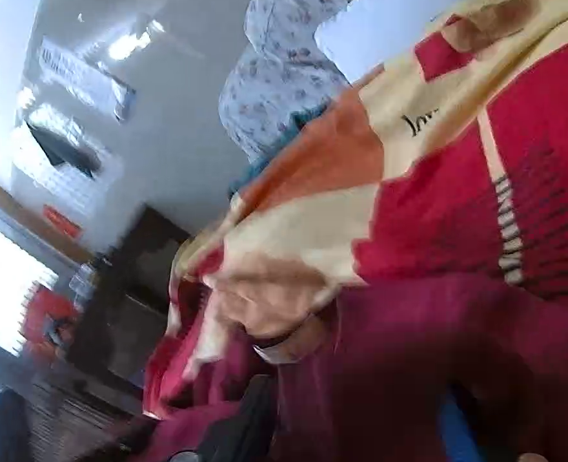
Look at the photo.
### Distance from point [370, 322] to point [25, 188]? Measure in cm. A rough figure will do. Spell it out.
two hundred sixty-four centimetres

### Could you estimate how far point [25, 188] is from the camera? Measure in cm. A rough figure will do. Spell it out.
two hundred seventeen centimetres

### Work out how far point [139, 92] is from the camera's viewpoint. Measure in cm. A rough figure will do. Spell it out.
one hundred forty-one centimetres

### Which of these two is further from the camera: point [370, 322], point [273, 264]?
point [273, 264]

